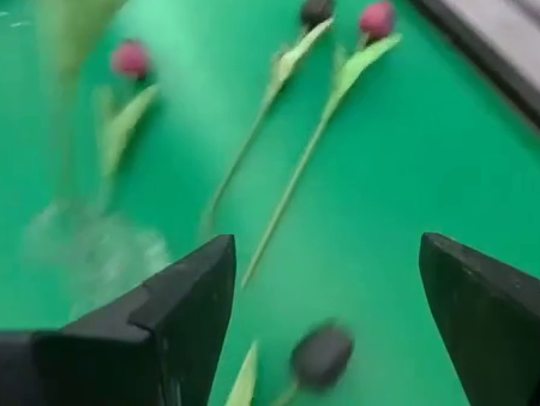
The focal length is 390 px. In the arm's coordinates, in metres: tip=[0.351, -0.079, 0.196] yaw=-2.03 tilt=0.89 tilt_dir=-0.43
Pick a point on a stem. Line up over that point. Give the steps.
Stem: at (291, 389)
Spot straight below the gripper: (314, 349)
Error right in the picture ≈ -0.017 m
Error up in the picture ≈ -0.022 m
Picture right, in the arm's axes = (cos(yaw), sin(yaw)) = (cos(-2.03), sin(-2.03)) = (-0.443, -0.896)
Picture up, in the arm's axes = (-sin(yaw), cos(yaw)) = (0.896, -0.443)
Move = error right × picture right + error up × picture up = -0.017 × (-0.443, -0.896) + (-0.022) × (0.896, -0.443) = (-0.012, 0.025) m
Target = tip + move = (0.351, -0.079) + (-0.012, 0.025) = (0.339, -0.054) m
Distance to move = √((-0.012)² + 0.025²) = 0.028 m
Lined up already (within 0.02 m)? 0.028 ≥ 0.02, so no
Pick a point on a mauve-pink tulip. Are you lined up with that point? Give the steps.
Mauve-pink tulip: at (378, 16)
Spot straight below the gripper: (314, 349)
Error right in the picture ≈ 0.077 m
Error up in the picture ≈ 0.319 m
Picture right, in the arm's axes = (cos(yaw), sin(yaw)) = (cos(-2.03), sin(-2.03)) = (-0.443, -0.896)
Picture up, in the arm's axes = (-sin(yaw), cos(yaw)) = (0.896, -0.443)
Move = error right × picture right + error up × picture up = 0.077 × (-0.443, -0.896) + 0.319 × (0.896, -0.443) = (0.252, -0.210) m
Target = tip + move = (0.351, -0.079) + (0.252, -0.210) = (0.603, -0.289) m
Distance to move = √(0.252² + (-0.210)²) = 0.328 m
Lined up (within 0.02 m)? 0.328 ≥ 0.02, so no
